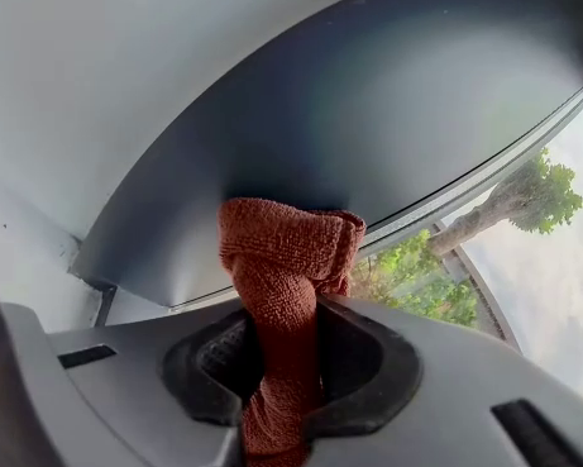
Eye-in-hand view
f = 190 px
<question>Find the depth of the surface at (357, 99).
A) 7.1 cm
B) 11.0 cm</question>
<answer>A</answer>
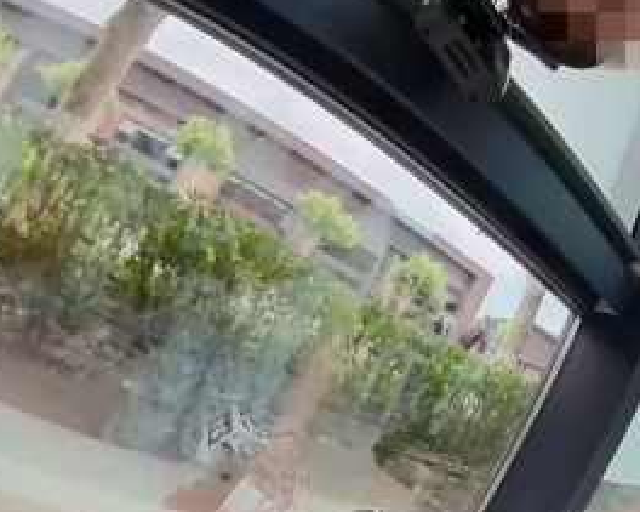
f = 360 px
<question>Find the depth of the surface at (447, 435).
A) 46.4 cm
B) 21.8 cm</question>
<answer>A</answer>
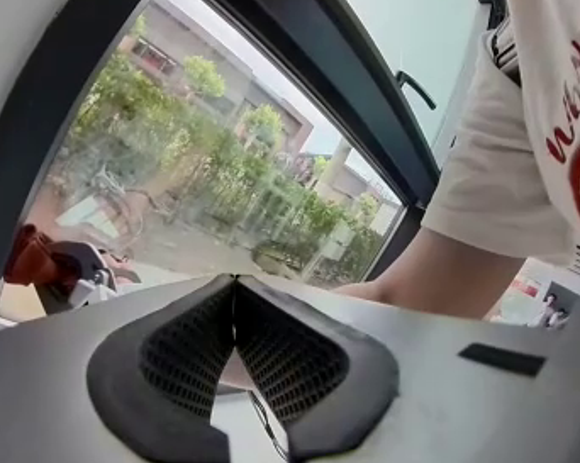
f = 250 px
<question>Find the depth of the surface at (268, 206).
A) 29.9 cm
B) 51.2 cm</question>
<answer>B</answer>
